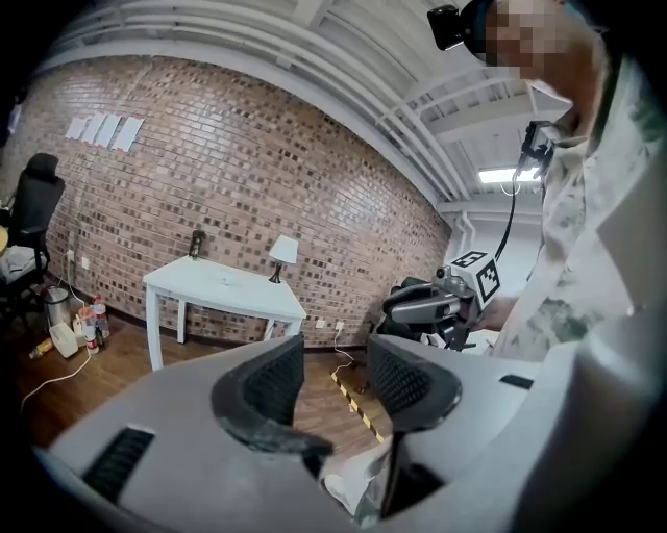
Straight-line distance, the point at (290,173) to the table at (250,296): 1004mm.
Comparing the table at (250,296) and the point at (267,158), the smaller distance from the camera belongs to the table at (250,296).
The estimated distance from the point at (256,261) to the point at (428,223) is 2421mm.
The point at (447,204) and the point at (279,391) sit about 2925mm from each other.
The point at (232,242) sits 1075mm from the camera.
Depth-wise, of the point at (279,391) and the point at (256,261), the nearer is the point at (279,391).
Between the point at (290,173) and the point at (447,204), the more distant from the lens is the point at (447,204).
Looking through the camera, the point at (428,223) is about 2218mm away.
